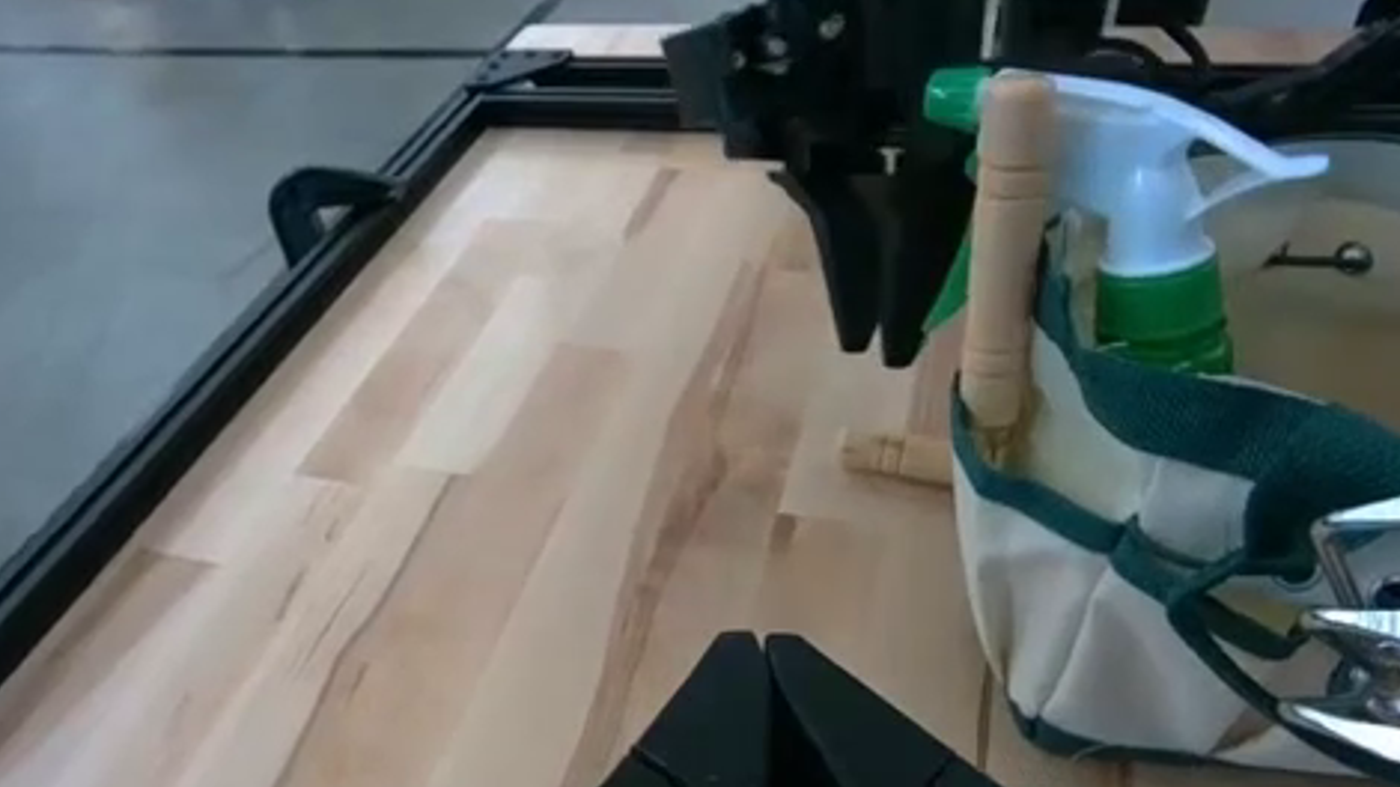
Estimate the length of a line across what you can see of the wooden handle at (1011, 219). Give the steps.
Real size ~ 8.2 cm
Endpoints: (994, 428), (1023, 74)
Apparent size = sqrt((1023 - 994)**2 + (428 - 74)**2) = 355 px
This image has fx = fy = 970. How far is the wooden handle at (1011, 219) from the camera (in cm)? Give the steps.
Depth = focal length * real size / apparent size = 970 * 8.2 / 355 = 22.4 cm
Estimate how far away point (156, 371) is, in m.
2.05
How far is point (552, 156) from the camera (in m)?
0.63
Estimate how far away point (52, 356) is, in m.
2.13
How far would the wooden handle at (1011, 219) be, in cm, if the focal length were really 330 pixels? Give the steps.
Depth = focal length * real size / apparent size = 330 * 8.2 / 355 = 7.6 cm
